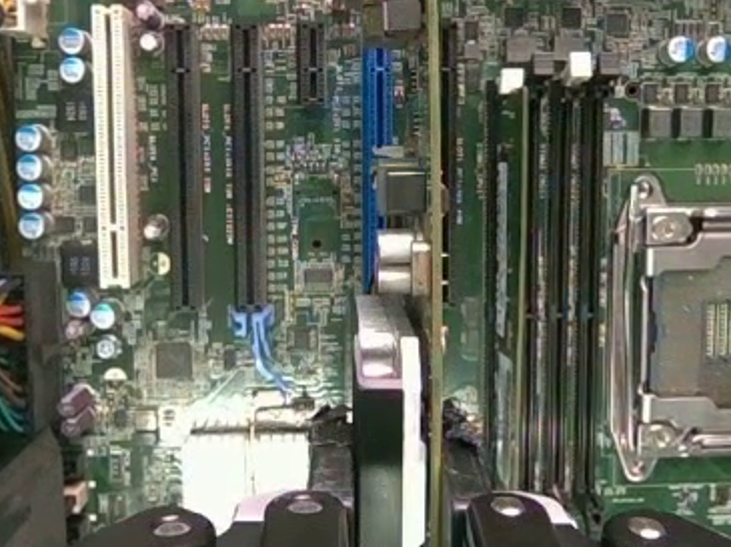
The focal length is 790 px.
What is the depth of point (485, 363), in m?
0.260
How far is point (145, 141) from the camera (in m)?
0.250
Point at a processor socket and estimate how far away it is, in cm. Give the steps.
Position in the image: (721, 293)
Endpoints: (722, 205), (722, 453)
Apparent span = 453 − 205 = 248 px
Actual span ≈ 8.3 cm
Distance = focal length × actual span / apparent span = 790 × 8.3 / 248 = 26.4 cm
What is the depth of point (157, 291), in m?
0.255
